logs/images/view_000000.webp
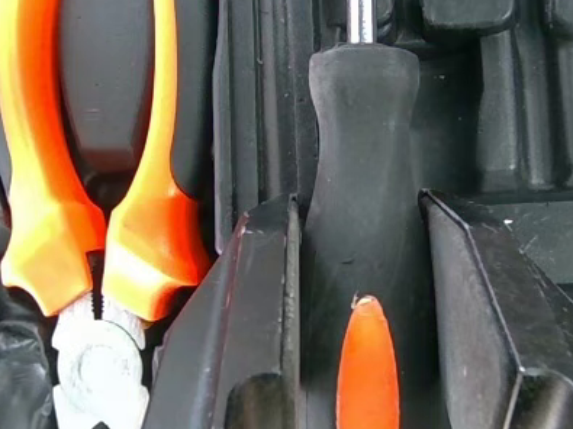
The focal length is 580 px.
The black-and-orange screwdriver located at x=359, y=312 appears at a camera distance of 93mm.
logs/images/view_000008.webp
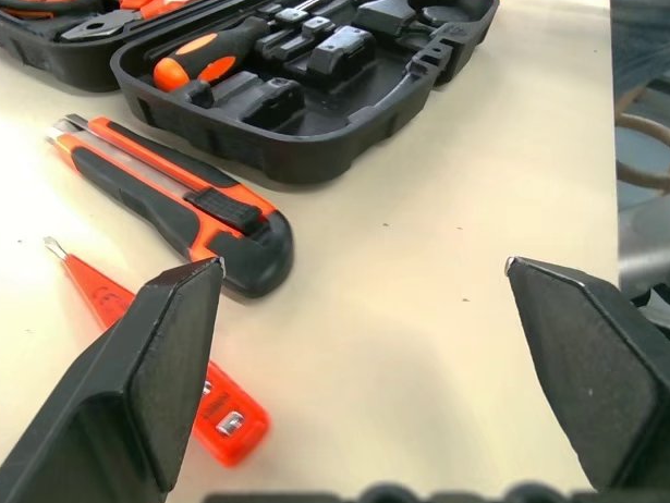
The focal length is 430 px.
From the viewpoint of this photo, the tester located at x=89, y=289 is 145mm away.
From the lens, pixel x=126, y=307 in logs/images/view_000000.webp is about 106mm away.
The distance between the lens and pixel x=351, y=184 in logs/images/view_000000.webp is 104mm.
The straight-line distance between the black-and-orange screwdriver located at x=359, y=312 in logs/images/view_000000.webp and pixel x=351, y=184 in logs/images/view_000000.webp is 24mm.
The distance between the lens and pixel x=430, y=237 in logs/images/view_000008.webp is 179mm.
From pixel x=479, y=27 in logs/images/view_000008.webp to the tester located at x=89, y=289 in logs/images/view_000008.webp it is 254mm.
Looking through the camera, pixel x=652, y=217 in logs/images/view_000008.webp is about 357mm away.
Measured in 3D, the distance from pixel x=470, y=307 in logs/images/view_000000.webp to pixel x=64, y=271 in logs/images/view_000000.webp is 73mm.
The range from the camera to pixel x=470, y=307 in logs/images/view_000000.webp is 84mm.
